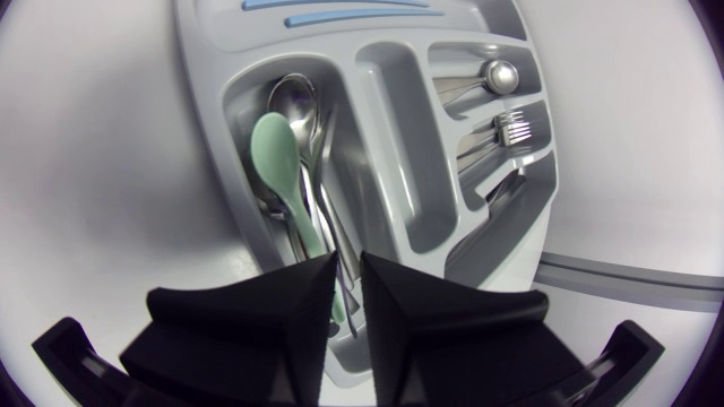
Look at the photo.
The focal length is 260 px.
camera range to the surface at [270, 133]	11 centimetres
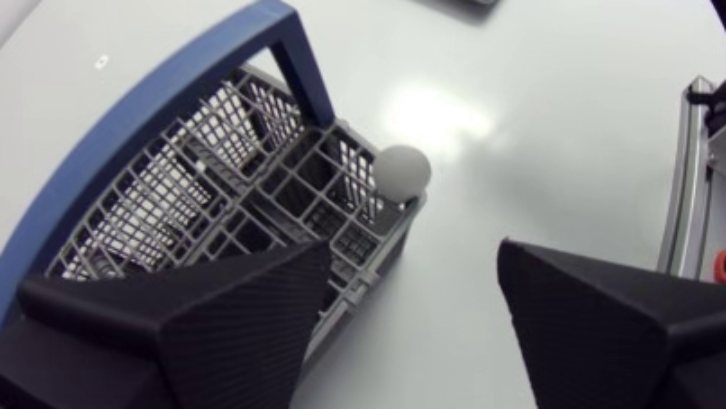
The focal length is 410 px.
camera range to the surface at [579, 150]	34 centimetres
